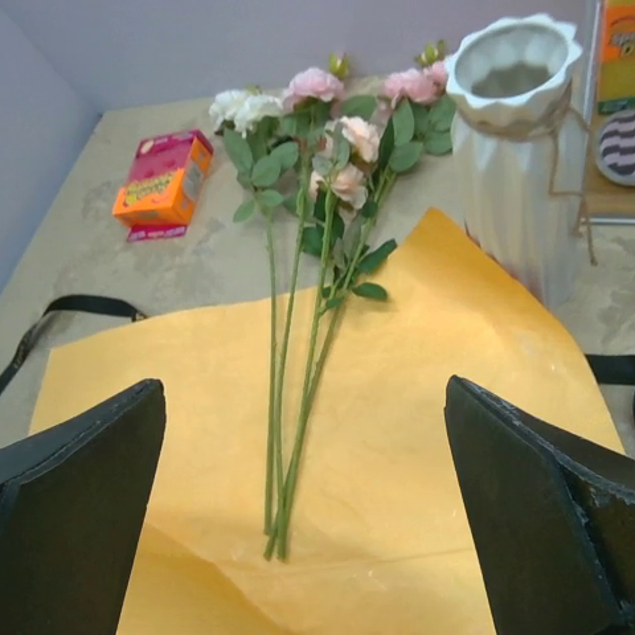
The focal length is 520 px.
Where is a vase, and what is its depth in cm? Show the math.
Location: (511, 72)
Endpoints: (455, 165), (582, 159)
Size in the image = sqrt((582 - 455)**2 + (165 - 159)**2) = 127 px
Actual size ~ 7.5 cm
Depth = focal length * actual size / size in the image = 520 * 7.5 / 127 = 30.7 cm
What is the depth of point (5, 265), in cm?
80.5
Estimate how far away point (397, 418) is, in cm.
46.1
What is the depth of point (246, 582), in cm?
44.6
